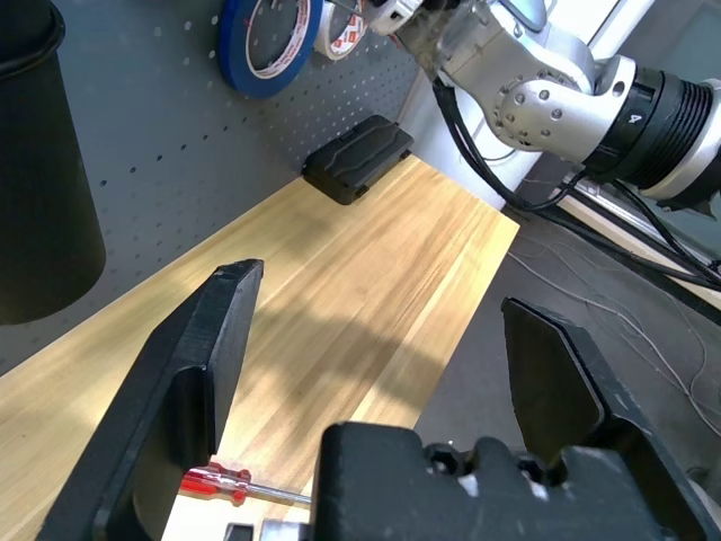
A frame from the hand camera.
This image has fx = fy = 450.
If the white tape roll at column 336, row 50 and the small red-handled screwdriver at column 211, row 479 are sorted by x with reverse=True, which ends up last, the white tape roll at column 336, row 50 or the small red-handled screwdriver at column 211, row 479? The small red-handled screwdriver.
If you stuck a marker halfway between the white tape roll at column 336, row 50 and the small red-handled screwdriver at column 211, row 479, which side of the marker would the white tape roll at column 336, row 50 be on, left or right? Right.
